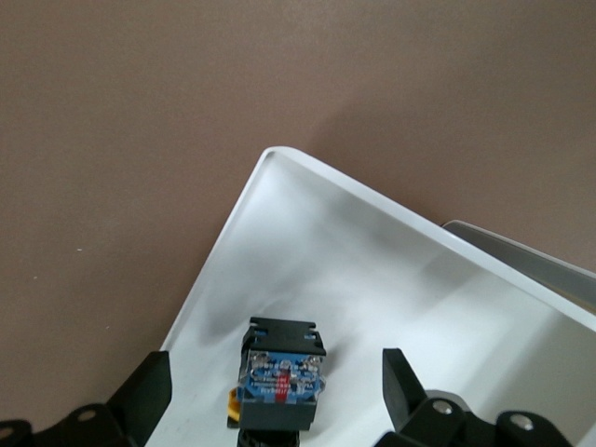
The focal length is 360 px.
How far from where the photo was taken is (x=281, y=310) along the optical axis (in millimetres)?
175

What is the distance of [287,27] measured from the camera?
21.3cm

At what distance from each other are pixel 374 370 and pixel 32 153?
0.769 ft

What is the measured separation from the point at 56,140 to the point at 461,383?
0.893ft

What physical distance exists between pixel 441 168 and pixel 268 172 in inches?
5.76

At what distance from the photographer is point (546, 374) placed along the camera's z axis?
16.6cm

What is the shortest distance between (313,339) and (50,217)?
183 millimetres

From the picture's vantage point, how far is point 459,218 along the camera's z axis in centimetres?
25.8

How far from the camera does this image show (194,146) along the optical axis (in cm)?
22.3

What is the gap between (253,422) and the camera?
0.153 meters

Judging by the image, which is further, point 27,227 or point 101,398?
point 101,398

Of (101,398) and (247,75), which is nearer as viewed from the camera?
(247,75)

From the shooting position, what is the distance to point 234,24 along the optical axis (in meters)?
0.209

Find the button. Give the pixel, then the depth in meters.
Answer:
(282, 376), 0.151 meters

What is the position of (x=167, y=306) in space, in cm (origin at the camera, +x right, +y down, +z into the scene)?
(-9.2, 5.7, 24.8)

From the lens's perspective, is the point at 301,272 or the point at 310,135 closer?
the point at 301,272

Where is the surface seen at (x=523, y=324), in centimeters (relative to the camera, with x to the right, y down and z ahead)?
(11.1, 5.0, 17.8)

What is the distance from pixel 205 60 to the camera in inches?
8.35
